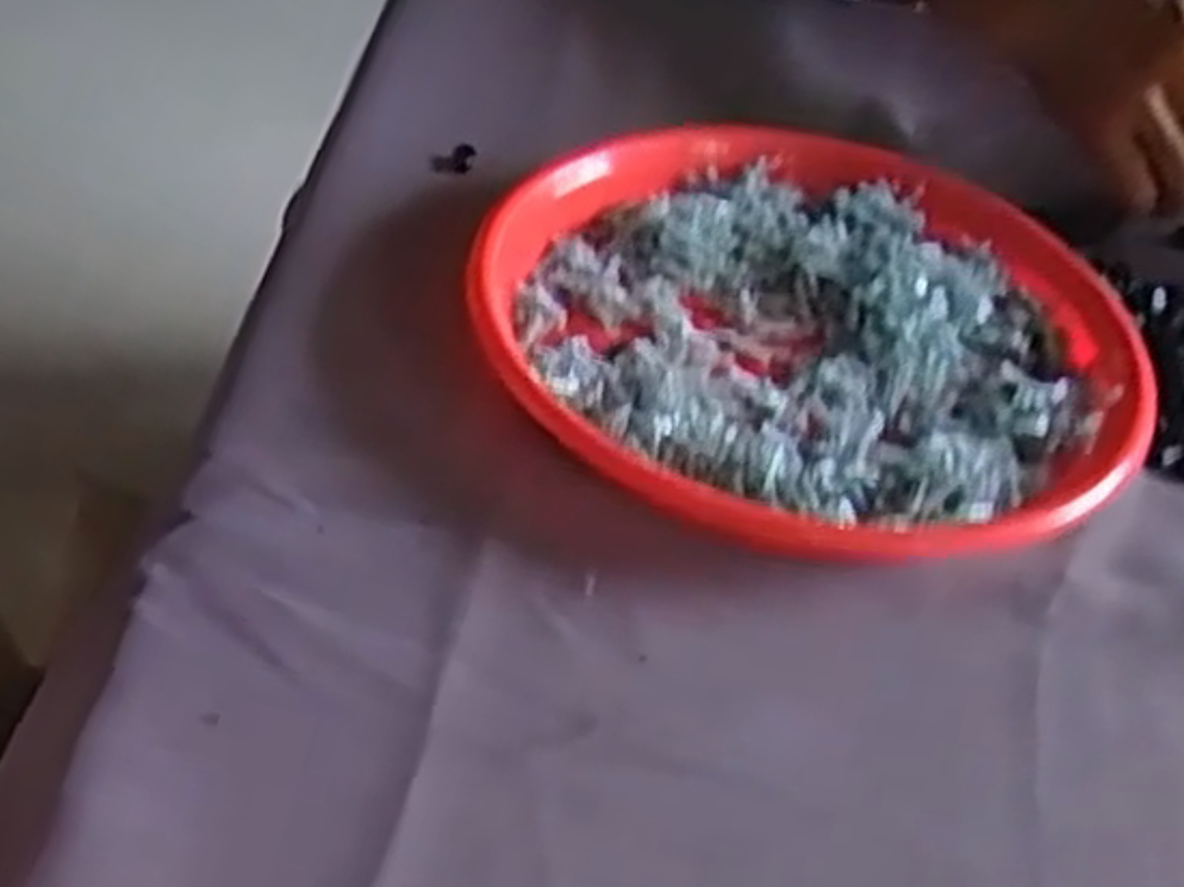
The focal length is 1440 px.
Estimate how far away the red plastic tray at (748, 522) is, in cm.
52.6
